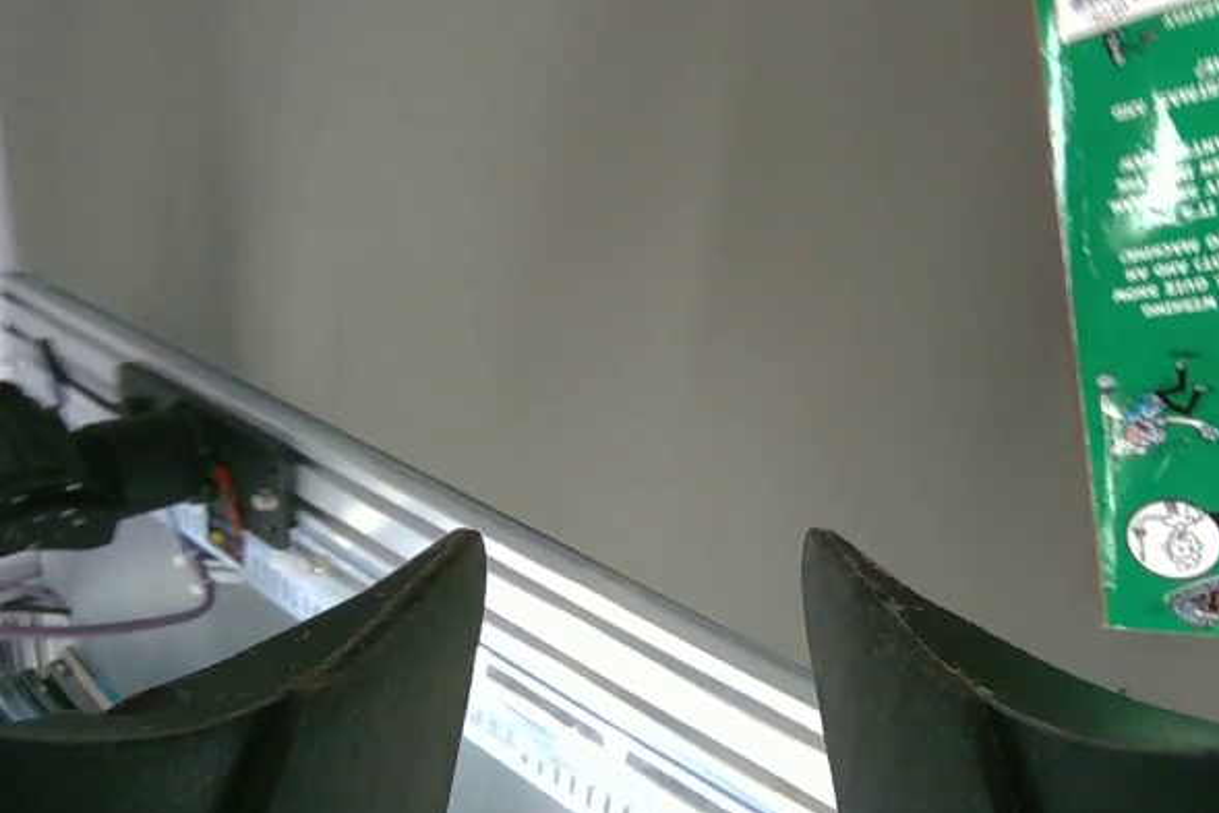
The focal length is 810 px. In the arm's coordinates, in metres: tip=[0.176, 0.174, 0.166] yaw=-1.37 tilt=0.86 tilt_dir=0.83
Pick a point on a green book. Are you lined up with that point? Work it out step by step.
Green book: pixel (1180, 36)
Where the gripper would land if lowered vertically: (902, 417)
Gap right in the image ~ 0.070 m
Gap up in the image ~ 0.106 m
Image right, in the arm's axes = (cos(yaw), sin(yaw)) = (cos(-1.37), sin(-1.37)) = (0.199, -0.980)
Image up, in the arm's axes = (-sin(yaw), cos(yaw)) = (0.980, 0.199)
Move = gap right * image right + gap up * image up = 0.070 * (0.199, -0.980) + 0.106 * (0.980, 0.199) = (0.118, -0.048) m
Target = tip + move = (0.176, 0.174) + (0.118, -0.048) = (0.294, 0.126) m
Length of the move = sqrt(0.118**2 + (-0.048)**2) = 0.127 m
Lined up (within 0.02 m)? 0.127 >= 0.02, so no
